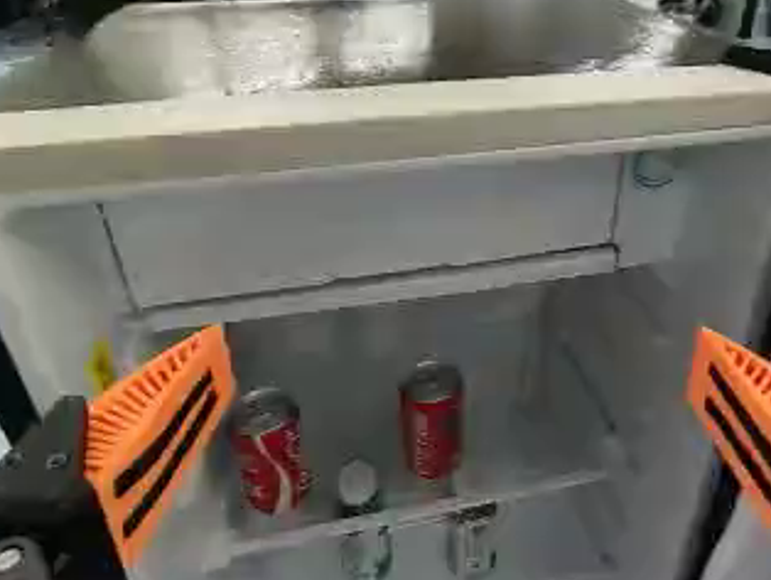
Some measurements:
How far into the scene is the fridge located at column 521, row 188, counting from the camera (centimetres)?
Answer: 39.9 centimeters.
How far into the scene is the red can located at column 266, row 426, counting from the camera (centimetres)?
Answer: 48.9 centimeters.
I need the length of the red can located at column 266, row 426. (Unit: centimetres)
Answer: 11.2 centimeters.
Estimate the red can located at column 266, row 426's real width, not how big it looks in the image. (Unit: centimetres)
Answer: 5.1 centimeters.
